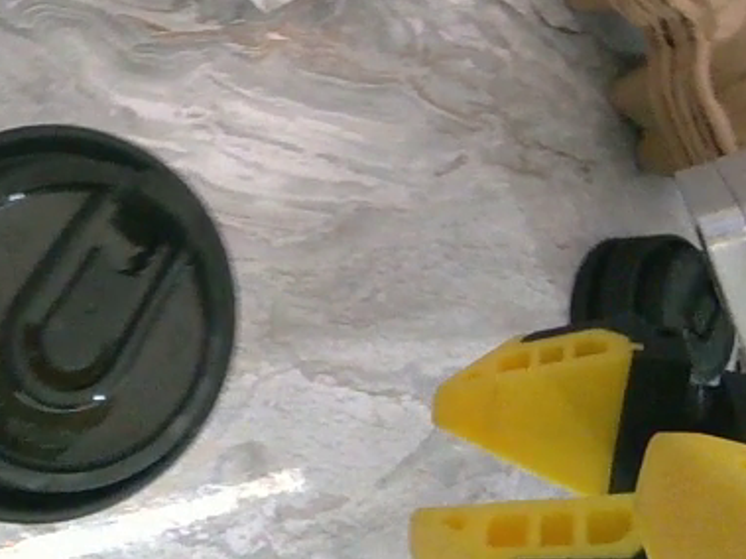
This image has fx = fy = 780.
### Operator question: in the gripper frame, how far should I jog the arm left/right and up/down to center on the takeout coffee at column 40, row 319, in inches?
1.9 in left, 0.9 in down

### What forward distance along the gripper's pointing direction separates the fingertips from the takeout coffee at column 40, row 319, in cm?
around 6.4 cm

